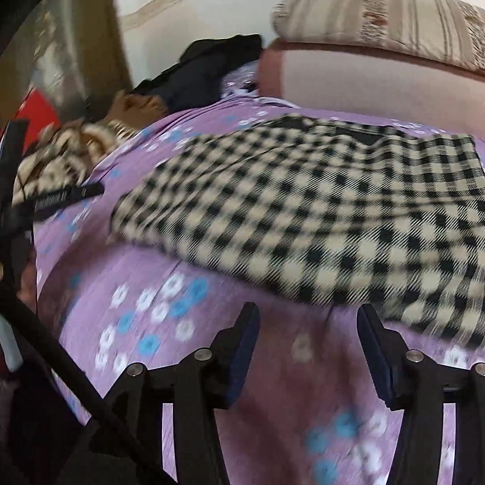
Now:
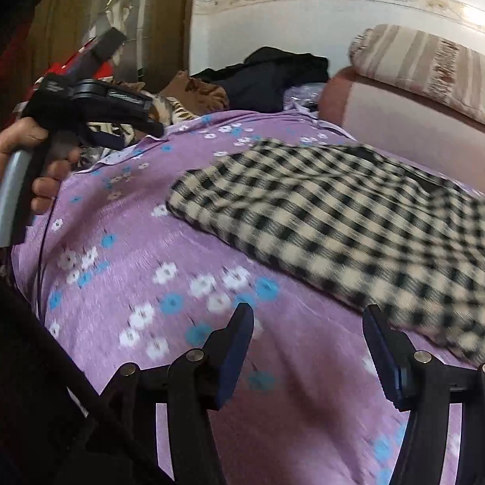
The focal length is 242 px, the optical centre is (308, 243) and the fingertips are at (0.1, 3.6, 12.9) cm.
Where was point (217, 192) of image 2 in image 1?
[148, 208]
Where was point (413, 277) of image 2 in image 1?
[335, 247]
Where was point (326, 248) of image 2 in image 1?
[238, 236]
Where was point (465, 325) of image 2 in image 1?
[407, 295]
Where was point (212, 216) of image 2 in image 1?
[144, 233]
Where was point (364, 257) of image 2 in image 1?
[276, 236]
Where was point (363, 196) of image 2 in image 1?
[282, 170]
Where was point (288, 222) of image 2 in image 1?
[201, 220]
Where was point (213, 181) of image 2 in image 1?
[144, 198]
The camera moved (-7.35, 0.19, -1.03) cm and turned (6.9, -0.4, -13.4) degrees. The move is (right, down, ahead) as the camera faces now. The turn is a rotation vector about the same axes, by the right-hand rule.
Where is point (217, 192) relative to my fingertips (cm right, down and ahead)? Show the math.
In image 1: (148, 208)
Lens distortion: too large to triangulate
Estimated depth ≈ 26.0 cm
Right of the camera ≈ -10.4 cm
Down from the camera ≈ -5.8 cm
Offset = (right, down, depth) - fingertips = (-10.4, -5.8, 26.0) - (0.1, 3.6, 12.9) = (-10.5, -9.4, 13.1) cm
Between the fingers? no
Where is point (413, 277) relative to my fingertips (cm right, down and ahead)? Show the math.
In image 1: (335, 247)
Lens distortion: too large to triangulate
Estimated depth ≈ 18.3 cm
Right of the camera ≈ 8.6 cm
Down from the camera ≈ 2.7 cm
Offset = (right, down, depth) - fingertips = (8.6, 2.7, 18.3) - (0.1, 3.6, 12.9) = (8.5, -0.9, 5.4) cm
Between the fingers? no
